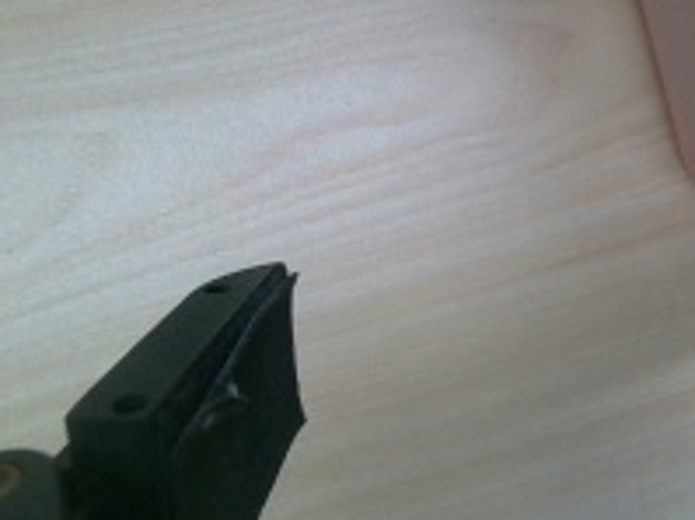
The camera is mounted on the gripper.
is the point at (169, 301) further away than 4.2 inches from cam
A. No B. Yes
B
Along the viewing direction, how far away is the point at (564, 186)?
A. 4.1 inches B. 2.1 inches C. 8.1 inches D. 15.9 inches
C
What's the camera depth reading for the point at (539, 242)?
A. 4.2 inches B. 2.2 inches C. 1.2 inches D. 8.1 inches
D
Quick sanity check: the point at (61, 127) more than 4 inches out from the camera?
A. Yes B. No
A
Camera distance of the point at (689, 61)?
A. 5.1 inches B. 7.2 inches C. 10.2 inches D. 14.3 inches
B
Give me the depth of the point at (204, 54).
A. 16.9 inches B. 5.4 inches C. 11.6 inches D. 7.9 inches
D
At what distance from the camera does the point at (235, 340) appear?
A. 6.1 inches B. 11.2 inches C. 3.3 inches
C
